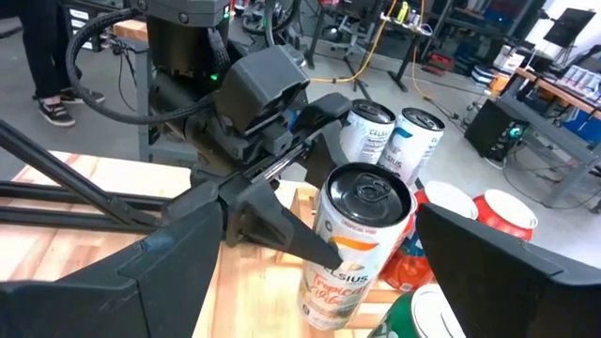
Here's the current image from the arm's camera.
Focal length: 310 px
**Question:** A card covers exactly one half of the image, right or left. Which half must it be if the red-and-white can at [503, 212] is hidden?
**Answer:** right

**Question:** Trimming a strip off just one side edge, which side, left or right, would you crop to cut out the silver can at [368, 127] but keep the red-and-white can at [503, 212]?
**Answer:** left

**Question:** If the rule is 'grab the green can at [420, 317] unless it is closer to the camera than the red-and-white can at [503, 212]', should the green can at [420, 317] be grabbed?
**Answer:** no

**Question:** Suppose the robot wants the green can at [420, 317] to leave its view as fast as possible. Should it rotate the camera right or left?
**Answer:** left

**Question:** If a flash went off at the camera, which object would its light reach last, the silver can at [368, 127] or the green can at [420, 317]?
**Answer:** the silver can

